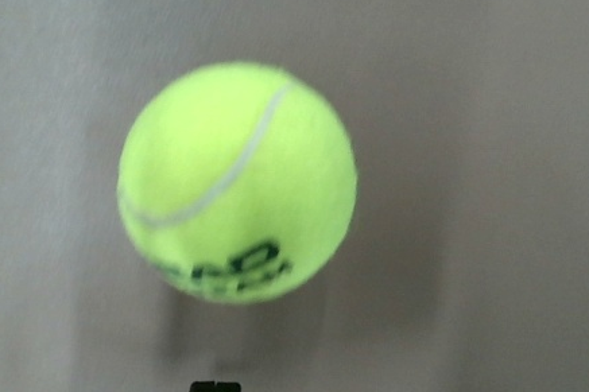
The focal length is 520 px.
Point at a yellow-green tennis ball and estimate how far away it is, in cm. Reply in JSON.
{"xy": [237, 182], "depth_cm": 12.1}
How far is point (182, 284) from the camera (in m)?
0.137
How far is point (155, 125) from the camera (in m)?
0.133
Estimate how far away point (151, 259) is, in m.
0.137
